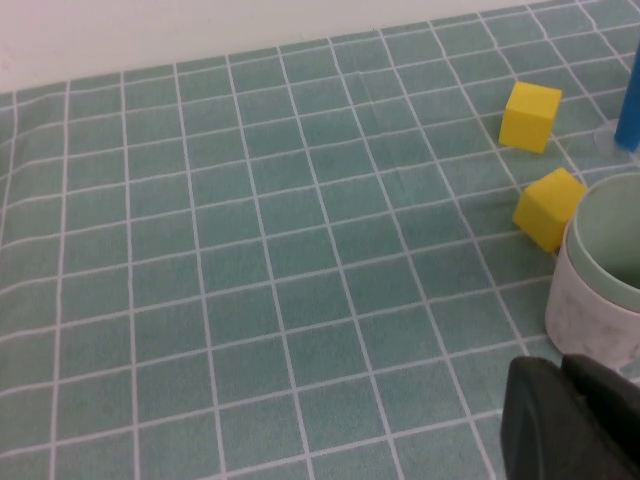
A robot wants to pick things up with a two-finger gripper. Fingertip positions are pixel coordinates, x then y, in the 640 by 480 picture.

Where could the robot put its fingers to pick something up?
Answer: [[490, 118], [563, 136]]

